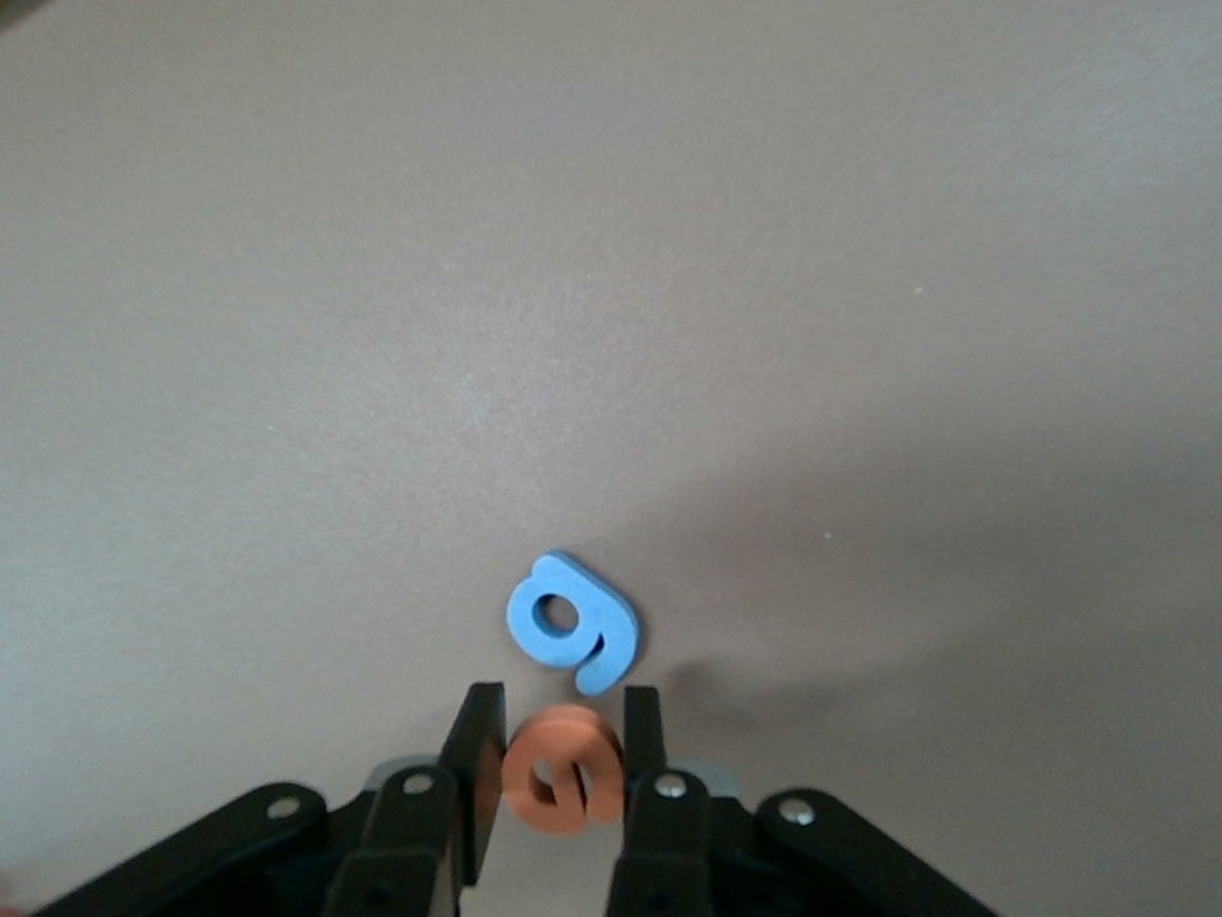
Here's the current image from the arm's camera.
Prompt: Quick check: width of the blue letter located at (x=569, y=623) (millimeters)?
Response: ~34 millimeters.

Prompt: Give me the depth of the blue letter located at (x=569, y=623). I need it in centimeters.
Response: ~18.6 centimeters.

